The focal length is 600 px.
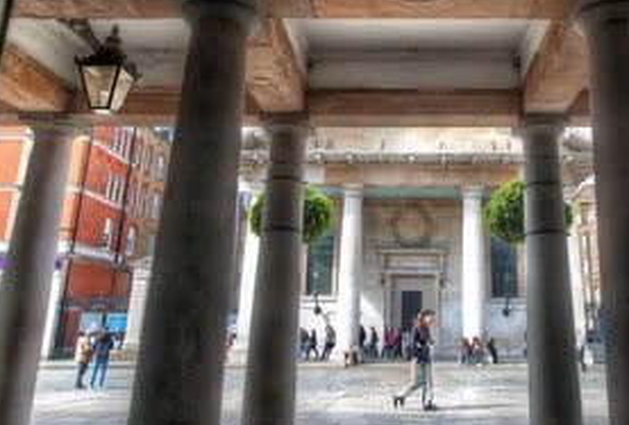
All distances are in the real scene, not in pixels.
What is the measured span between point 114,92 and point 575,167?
1455 cm

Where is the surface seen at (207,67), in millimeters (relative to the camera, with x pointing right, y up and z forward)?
(-751, 1076, 4410)

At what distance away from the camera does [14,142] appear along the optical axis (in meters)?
27.0

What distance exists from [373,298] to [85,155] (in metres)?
14.7

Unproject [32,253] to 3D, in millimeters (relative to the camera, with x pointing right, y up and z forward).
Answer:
(-3212, -409, 7737)

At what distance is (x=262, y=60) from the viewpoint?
582 cm

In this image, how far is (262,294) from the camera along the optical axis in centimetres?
696

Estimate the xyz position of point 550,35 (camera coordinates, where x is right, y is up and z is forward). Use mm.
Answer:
(2261, 1687, 5250)

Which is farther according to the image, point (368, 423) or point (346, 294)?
point (346, 294)

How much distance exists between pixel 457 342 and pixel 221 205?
837 inches

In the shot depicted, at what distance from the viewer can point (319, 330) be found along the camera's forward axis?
83.9ft

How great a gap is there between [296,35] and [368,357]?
1746cm

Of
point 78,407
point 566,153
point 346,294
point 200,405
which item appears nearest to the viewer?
point 200,405

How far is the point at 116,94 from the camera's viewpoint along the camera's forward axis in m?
5.48

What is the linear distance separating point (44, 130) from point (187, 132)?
4.38 metres

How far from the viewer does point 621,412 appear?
370 centimetres

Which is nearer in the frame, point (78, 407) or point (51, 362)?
point (78, 407)

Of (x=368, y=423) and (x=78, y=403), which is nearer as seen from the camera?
(x=368, y=423)

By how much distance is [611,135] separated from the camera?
387 centimetres

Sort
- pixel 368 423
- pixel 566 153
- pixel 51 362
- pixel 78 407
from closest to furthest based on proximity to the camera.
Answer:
pixel 368 423
pixel 78 407
pixel 566 153
pixel 51 362

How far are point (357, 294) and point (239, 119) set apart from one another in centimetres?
1638

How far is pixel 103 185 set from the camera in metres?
30.8

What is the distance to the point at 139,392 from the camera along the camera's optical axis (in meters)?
4.16
